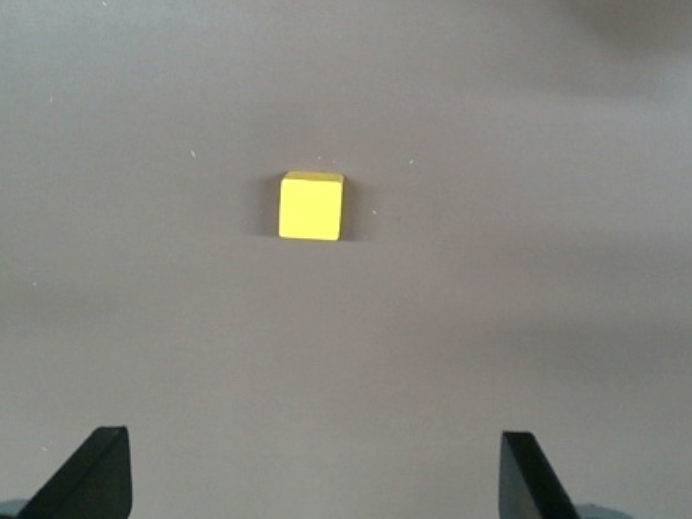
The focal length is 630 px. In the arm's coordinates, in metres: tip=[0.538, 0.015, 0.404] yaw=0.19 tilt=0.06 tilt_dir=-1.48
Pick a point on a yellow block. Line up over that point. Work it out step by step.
Yellow block: at (310, 206)
Where the gripper would land: (349, 202)
Gap right in the image ≈ -0.031 m
Gap up in the image ≈ 0.005 m
Image right, in the arm's axes = (cos(yaw), sin(yaw)) = (cos(0.19), sin(0.19)) = (0.982, 0.189)
Image up, in the arm's axes = (-sin(yaw), cos(yaw)) = (-0.189, 0.982)
Move = gap right × image right + gap up × image up = -0.031 × (0.982, 0.189) + 0.005 × (-0.189, 0.982) = (-0.031, -0.001) m
New position = tip + move = (0.538, 0.015) + (-0.031, -0.001) = (0.507, 0.014) m
Distance to move = √((-0.031)² + (-0.001)²) = 0.031 m
Lined up before moving (within 0.02 m)? 0.031 ≥ 0.02, so no
